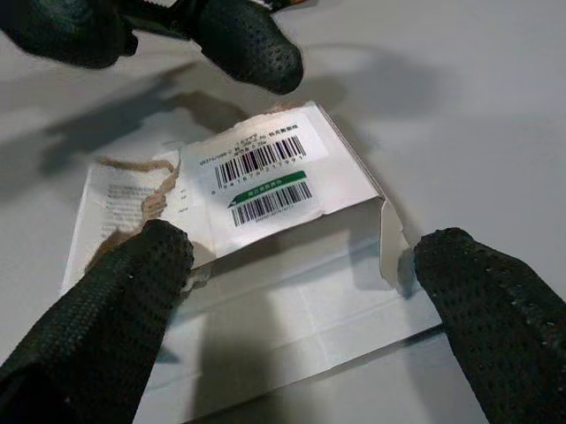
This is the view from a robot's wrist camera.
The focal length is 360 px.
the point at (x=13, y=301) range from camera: 128 mm
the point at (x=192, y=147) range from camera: 146 mm
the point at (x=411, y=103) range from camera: 167 mm
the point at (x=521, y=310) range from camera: 64 mm
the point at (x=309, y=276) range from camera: 115 mm
